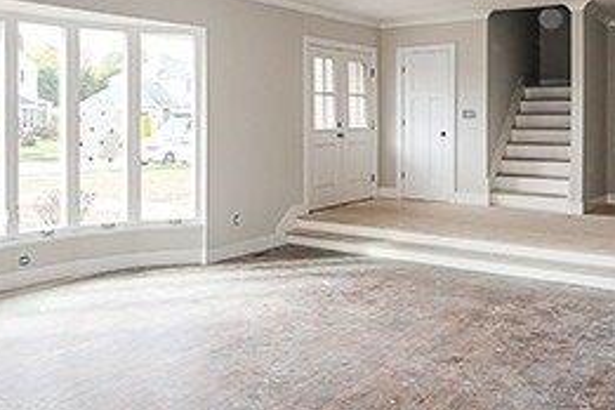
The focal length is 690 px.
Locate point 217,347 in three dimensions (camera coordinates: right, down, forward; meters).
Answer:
(-0.57, 0.87, 4.33)

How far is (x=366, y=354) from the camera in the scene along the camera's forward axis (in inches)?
173

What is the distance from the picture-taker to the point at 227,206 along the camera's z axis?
6.82 meters

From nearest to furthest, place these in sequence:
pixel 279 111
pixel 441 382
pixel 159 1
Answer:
pixel 441 382
pixel 159 1
pixel 279 111

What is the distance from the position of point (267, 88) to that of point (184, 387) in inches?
165

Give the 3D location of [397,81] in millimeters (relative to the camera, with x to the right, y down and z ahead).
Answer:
(1164, -1716, 9831)

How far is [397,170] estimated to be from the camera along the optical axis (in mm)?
10016

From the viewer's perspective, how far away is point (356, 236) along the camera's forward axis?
7.55 meters

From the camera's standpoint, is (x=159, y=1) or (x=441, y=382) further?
(x=159, y=1)

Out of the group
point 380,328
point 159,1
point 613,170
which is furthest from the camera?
point 613,170

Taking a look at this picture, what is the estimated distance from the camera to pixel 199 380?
3799mm

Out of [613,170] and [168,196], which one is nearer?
[168,196]

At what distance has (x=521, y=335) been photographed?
4930 millimetres

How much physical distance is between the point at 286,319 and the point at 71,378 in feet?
5.65

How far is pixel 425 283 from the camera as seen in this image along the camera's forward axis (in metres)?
6.20

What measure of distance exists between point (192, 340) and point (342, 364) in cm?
94

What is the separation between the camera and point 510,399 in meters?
3.86

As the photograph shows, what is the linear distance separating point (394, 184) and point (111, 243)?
494 cm

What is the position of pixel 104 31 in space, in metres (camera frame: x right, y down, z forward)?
(-1.80, -1.55, 5.88)

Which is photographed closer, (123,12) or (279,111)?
(123,12)

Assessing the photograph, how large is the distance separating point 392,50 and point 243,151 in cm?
372

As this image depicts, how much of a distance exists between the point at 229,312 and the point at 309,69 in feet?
12.6

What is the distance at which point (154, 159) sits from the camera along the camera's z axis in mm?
6384
